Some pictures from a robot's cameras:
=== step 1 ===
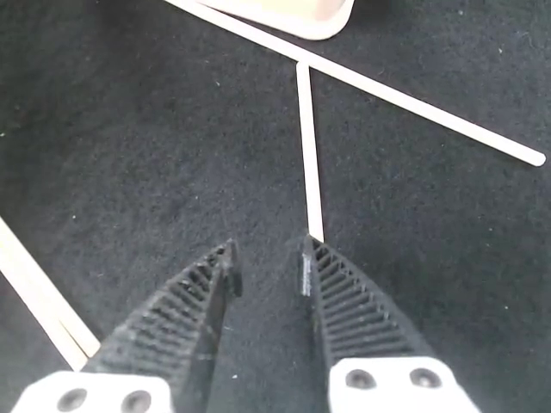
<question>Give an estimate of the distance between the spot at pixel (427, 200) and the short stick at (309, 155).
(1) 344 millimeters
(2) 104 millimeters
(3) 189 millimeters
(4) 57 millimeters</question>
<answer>4</answer>
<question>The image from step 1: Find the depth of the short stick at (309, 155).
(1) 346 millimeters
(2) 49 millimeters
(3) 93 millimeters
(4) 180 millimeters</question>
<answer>4</answer>
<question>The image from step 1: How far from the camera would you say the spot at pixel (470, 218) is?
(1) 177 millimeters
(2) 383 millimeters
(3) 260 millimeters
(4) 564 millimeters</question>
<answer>1</answer>
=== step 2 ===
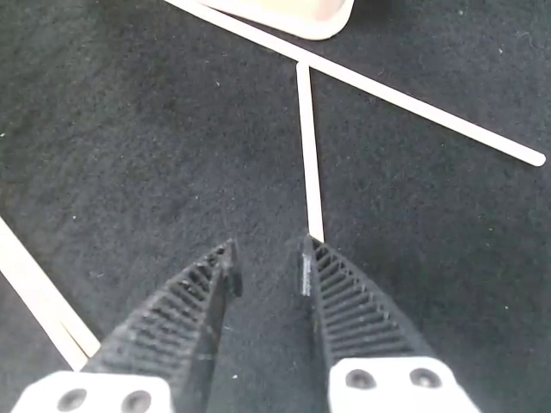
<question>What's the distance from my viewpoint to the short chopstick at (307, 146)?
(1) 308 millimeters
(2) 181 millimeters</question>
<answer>2</answer>
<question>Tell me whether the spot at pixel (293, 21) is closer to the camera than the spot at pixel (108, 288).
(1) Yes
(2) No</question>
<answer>2</answer>
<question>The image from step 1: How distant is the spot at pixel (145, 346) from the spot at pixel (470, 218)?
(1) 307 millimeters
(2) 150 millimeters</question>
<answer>2</answer>
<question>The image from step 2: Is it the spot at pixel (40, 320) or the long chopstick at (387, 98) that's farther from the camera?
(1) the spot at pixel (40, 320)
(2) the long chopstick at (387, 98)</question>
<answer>2</answer>
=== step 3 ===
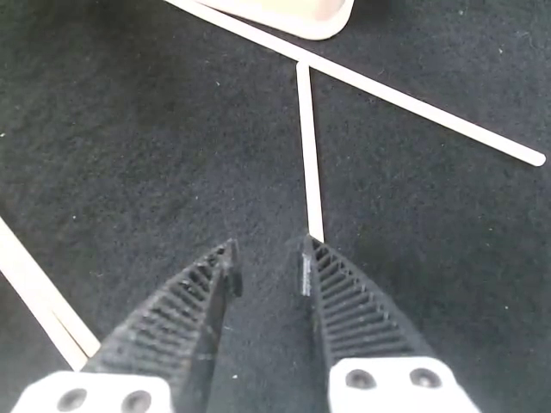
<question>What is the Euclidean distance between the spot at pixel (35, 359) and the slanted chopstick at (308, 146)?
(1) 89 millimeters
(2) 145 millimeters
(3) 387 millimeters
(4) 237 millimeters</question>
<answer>2</answer>
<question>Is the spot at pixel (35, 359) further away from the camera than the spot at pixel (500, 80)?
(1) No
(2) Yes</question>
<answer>1</answer>
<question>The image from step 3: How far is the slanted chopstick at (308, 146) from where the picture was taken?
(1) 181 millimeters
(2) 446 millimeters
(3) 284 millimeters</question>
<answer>1</answer>
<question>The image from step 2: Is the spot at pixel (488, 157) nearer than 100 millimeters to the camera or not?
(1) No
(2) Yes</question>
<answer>1</answer>
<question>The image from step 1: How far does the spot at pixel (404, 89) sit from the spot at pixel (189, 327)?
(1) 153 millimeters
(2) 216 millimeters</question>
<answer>1</answer>
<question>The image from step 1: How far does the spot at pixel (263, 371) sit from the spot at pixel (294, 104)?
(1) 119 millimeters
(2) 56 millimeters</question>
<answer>1</answer>
